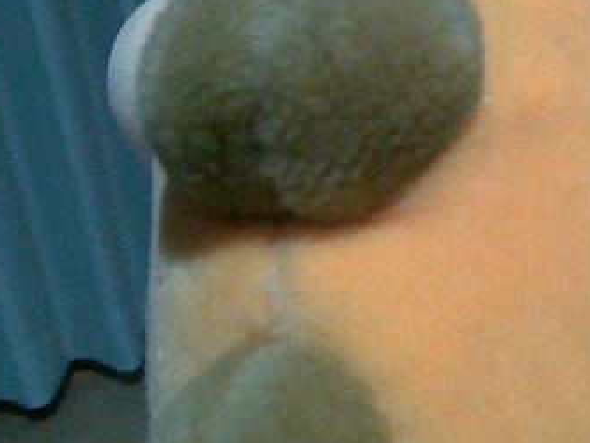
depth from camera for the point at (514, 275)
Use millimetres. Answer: about 69 millimetres
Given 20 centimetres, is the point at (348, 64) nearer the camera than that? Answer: yes
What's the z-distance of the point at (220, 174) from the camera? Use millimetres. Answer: about 71 millimetres
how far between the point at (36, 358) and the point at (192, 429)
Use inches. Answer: about 46 inches
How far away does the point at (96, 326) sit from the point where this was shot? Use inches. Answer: about 48 inches
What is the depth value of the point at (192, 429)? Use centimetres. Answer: about 7 centimetres
